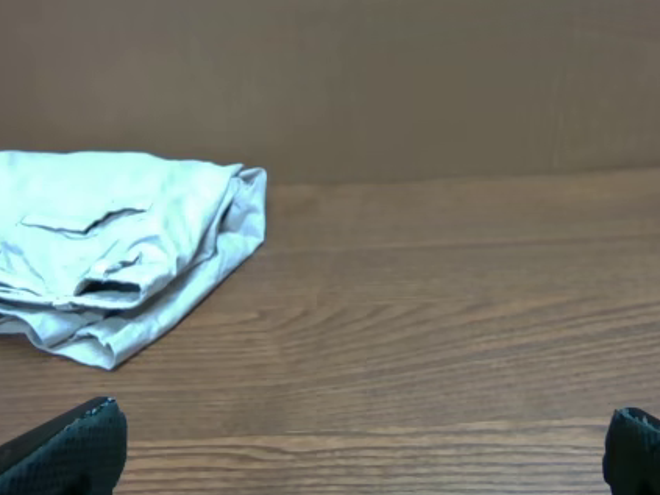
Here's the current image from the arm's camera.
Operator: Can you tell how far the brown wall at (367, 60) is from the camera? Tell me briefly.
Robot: About 21.4 in from the camera.
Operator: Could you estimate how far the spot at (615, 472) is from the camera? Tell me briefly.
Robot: 3.5 in from the camera.
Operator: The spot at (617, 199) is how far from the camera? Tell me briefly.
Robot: Its depth is about 20.8 in.
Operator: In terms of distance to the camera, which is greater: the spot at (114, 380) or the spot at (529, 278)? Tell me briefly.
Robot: The farther one is the spot at (529, 278).
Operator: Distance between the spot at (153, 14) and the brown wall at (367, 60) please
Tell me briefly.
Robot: That's roughly 8.7 in.
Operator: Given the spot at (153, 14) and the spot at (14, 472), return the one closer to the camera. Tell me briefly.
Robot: Going with the spot at (14, 472).
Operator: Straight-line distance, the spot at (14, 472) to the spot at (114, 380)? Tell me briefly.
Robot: Roughly 12.3 in.
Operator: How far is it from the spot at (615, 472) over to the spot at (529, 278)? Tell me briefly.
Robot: Looks like 13.7 in.
